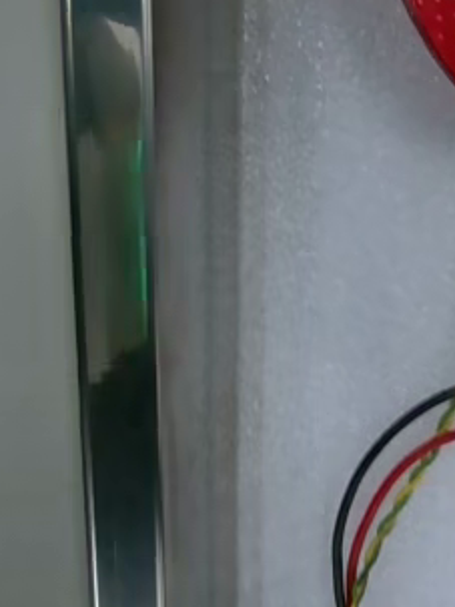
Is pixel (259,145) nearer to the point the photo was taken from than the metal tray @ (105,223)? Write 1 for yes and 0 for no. 0
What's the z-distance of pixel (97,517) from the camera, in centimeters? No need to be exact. 12 cm.
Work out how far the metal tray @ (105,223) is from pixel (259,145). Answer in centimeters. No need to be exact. 3 cm.
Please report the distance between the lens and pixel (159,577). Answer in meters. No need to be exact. 0.12 m.
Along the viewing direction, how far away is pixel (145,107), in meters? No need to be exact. 0.11 m.
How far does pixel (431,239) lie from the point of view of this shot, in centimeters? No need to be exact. 13 cm.
